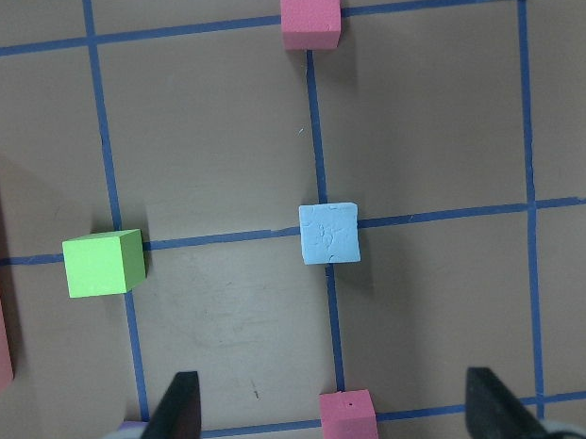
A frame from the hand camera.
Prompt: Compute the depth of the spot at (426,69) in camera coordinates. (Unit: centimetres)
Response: I'd say 49.2 cm.

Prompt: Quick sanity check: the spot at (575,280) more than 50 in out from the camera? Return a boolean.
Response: False

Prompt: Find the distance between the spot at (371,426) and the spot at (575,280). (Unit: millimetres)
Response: I'd say 295 mm.

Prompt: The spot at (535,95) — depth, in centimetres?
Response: It's 49.4 cm away.

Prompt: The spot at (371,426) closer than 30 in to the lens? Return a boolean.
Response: True

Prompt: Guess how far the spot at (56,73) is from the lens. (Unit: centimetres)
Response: Around 49.6 cm.

